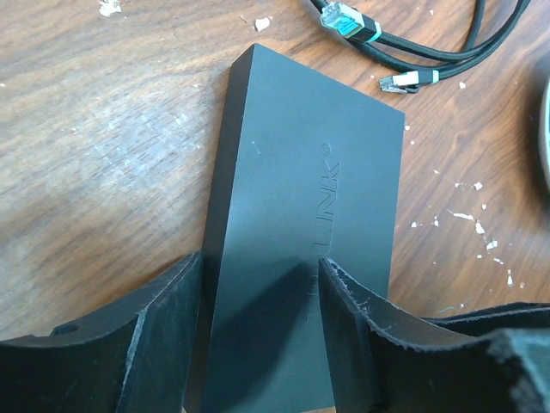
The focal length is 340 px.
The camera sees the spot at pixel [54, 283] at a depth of 12.5 cm.
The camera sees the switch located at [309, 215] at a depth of 15.3 cm.
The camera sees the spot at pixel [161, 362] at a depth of 9.2 cm.
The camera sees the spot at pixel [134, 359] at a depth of 7.5 cm.
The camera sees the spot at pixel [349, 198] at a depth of 16.5 cm.
